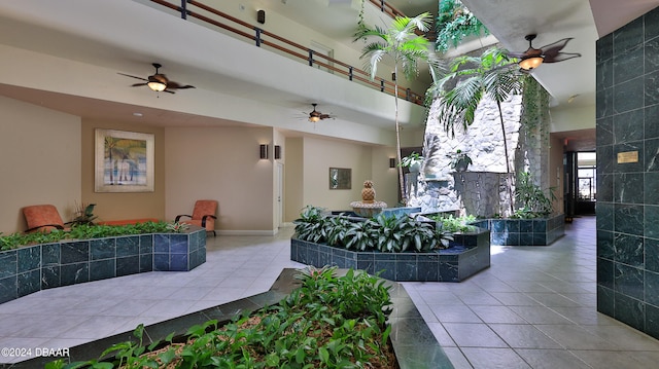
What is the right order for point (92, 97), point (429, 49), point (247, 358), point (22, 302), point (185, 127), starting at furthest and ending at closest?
point (429, 49) > point (185, 127) > point (92, 97) > point (22, 302) > point (247, 358)

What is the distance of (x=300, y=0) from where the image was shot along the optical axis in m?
7.69

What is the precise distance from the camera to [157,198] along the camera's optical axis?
24.4 feet

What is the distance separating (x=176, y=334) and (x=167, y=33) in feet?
15.0

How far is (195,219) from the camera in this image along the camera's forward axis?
7152mm

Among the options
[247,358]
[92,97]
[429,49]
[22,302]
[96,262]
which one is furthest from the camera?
[429,49]

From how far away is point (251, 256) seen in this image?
5371 millimetres

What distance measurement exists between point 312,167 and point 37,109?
6.18m

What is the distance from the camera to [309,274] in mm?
2260

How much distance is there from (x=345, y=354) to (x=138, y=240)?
4183 mm

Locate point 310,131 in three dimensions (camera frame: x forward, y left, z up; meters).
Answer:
(8.06, 0.52, 1.47)

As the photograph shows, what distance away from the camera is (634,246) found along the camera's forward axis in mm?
2596

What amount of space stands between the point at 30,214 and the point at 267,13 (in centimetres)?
683

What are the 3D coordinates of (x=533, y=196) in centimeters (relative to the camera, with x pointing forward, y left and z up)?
(698, -487, -29)

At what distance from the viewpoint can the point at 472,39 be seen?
9.02 m

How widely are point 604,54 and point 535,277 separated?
2840 millimetres

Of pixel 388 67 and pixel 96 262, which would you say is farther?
pixel 388 67

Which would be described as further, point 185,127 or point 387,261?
point 185,127

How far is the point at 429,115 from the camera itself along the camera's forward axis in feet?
30.4

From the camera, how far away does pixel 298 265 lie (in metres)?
4.84

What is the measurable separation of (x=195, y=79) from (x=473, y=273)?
5694mm

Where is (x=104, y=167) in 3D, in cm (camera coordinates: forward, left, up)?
(672, 516, 40)

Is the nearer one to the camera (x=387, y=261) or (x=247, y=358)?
(x=247, y=358)
